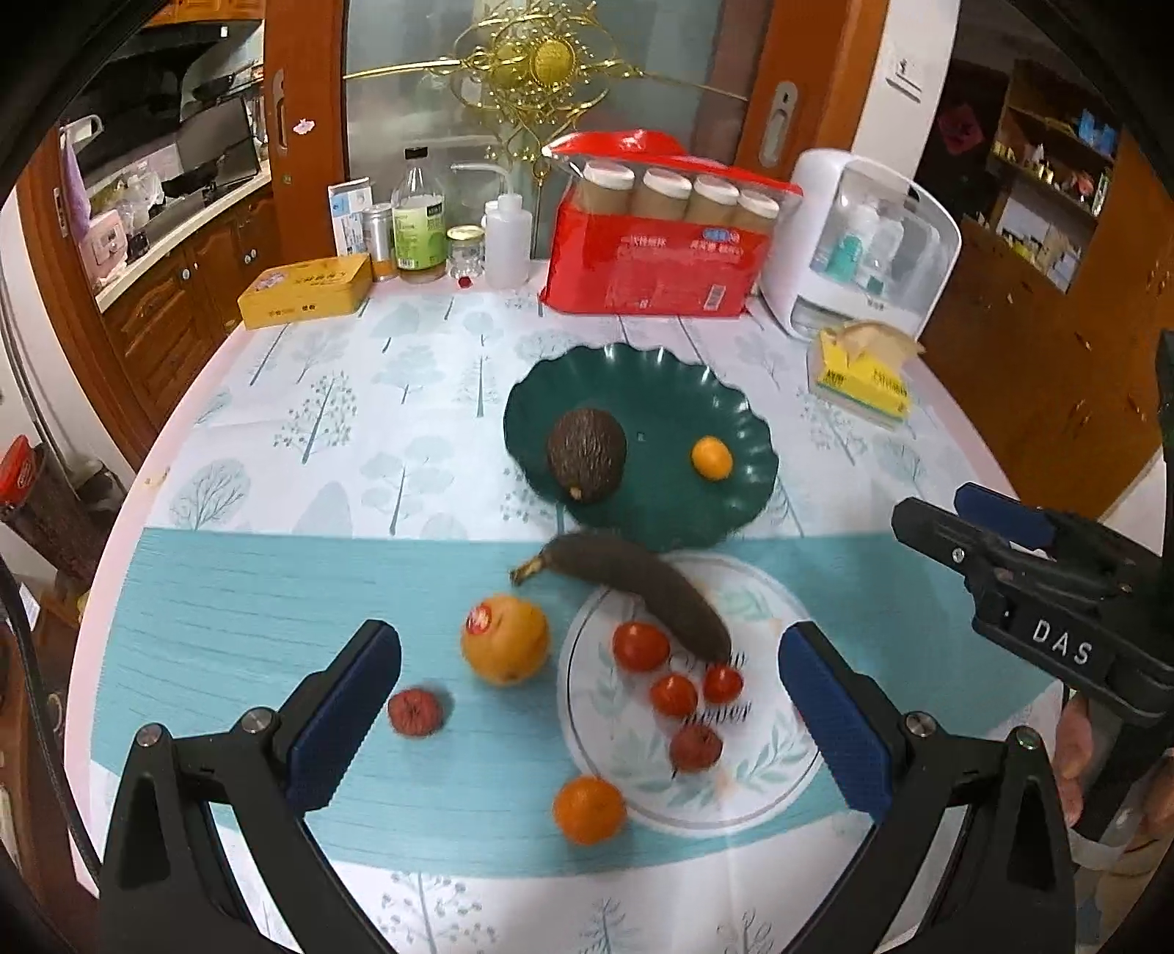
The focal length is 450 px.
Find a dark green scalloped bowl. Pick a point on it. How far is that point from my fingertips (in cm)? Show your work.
Where the fingertips would meet: pixel (583, 614), depth ≈ 13.1 cm
Dark green scalloped bowl: pixel (666, 402), depth ≈ 43.4 cm
Forward = object depth - fingertip depth = 43.4 - 13.1 = 30.3 cm
Right of the fingertips ≈ 8.1 cm
Down from the fingertips ≈ -12.8 cm
Distance = sqrt(forward^2 + right^2 + down^2) = sqrt(30.3^2 + 8.1^2 + (-12.8)^2) = 33.9 cm
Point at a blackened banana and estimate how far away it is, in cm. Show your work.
Location: (593, 558)
Opposite edges: (541, 551), (723, 623)
Apparent size = sqrt((723 - 541)^2 + (623 - 551)^2) = 196 px
True size ≈ 13.0 cm
Distance from the camera = focal length * true size / apparent size = 450 * 13.0 / 196 = 29.8 cm
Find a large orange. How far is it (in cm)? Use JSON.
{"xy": [588, 806], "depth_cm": 19.3}
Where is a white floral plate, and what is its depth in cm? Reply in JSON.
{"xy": [613, 733], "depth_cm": 25.0}
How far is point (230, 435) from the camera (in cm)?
35.1
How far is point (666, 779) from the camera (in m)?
0.23
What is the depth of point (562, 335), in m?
0.50
